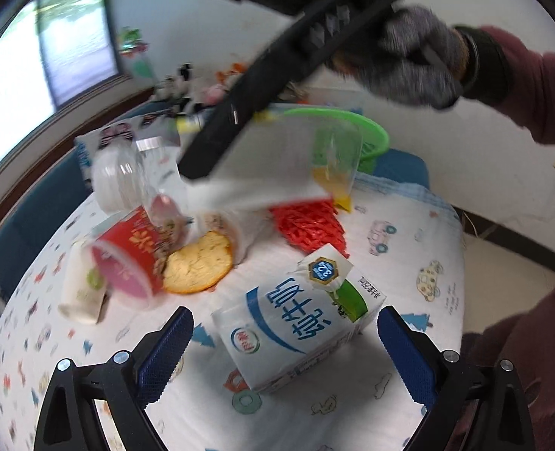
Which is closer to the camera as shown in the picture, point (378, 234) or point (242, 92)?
point (242, 92)

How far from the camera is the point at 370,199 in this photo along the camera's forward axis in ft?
0.946

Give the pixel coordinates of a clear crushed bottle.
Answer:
(129, 175)

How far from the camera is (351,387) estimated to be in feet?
0.457

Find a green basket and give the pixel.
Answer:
(364,134)

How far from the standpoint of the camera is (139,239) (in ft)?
0.632

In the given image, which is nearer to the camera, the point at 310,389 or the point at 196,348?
the point at 310,389

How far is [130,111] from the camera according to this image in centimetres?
111.3

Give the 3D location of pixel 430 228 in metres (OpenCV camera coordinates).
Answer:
(0.187, 0.000, 0.242)

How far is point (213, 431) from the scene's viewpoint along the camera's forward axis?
4.81 inches

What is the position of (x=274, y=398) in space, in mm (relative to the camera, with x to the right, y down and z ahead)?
(-3, 130, 142)

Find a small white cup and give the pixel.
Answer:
(83,293)

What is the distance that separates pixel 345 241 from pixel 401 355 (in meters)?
0.171

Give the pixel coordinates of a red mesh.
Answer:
(311,225)

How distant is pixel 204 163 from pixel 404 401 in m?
0.212

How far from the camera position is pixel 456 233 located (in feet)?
0.758

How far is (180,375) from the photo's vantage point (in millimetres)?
159

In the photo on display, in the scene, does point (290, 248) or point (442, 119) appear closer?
point (290, 248)

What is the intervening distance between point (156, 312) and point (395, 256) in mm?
256

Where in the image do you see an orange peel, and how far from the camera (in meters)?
(199, 266), 0.237 meters

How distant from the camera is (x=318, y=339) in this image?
134 millimetres

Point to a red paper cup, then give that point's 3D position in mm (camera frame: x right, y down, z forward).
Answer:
(133, 259), at (-130, 28, 179)

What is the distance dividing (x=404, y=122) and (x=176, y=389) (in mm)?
1158
